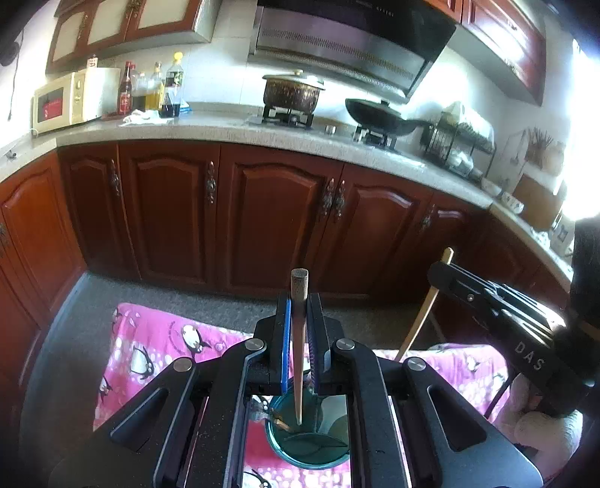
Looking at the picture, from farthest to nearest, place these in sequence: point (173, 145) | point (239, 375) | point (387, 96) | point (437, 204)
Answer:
point (387, 96), point (437, 204), point (173, 145), point (239, 375)

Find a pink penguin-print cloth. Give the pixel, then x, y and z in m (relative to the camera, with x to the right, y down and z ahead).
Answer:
(149, 345), at (-0.239, 0.162, 0.295)

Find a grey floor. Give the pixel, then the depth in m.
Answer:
[233,311], 1.046 m

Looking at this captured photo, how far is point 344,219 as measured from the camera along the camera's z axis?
84.0 centimetres

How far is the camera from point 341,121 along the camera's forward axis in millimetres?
1115

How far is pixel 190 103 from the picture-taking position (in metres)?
0.96

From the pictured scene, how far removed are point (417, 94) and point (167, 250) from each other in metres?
1.53

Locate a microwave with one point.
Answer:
(63, 101)

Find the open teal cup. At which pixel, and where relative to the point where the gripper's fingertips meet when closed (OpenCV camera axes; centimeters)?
(311, 442), offset (1.8, 20.2, 7.2)

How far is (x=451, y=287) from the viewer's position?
0.12m

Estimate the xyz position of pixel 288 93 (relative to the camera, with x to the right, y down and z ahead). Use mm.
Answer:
(-28, -544, 701)

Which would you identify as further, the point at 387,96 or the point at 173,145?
the point at 387,96

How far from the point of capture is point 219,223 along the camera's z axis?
80.9cm

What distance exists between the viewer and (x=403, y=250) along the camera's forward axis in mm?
950

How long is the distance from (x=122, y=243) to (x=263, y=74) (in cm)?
106.0

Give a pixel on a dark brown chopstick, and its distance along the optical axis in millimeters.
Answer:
(299,300), 111 millimeters

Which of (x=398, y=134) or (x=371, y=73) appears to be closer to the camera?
(x=398, y=134)

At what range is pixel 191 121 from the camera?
635mm

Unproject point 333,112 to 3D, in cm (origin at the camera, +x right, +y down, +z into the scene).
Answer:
(19.7, -71.3, 108.3)

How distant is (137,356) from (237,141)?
0.61 metres

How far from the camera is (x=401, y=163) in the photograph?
2.295 feet

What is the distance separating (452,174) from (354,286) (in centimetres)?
78.7
